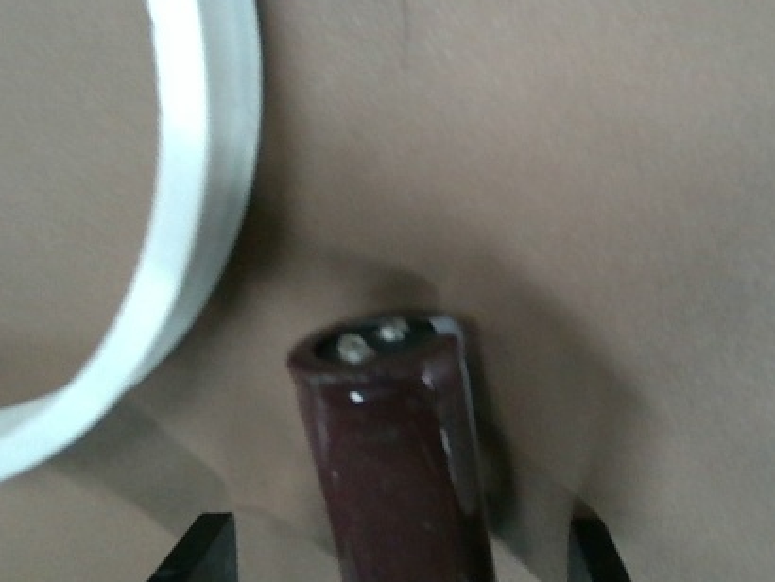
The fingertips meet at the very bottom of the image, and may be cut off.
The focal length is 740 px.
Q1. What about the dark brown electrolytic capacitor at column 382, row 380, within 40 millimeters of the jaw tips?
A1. no

